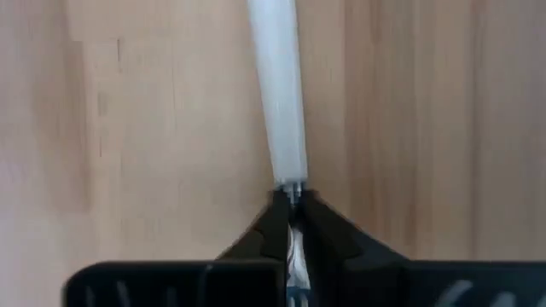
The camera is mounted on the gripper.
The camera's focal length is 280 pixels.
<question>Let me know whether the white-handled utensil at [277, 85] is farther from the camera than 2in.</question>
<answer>Yes</answer>
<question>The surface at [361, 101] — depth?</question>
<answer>10.8cm</answer>
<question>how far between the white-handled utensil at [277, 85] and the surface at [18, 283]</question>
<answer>14.0cm</answer>
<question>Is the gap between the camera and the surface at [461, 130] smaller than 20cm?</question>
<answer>Yes</answer>
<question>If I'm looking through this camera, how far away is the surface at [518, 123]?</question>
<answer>10.7cm</answer>
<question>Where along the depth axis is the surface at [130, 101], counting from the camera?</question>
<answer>11.1cm</answer>
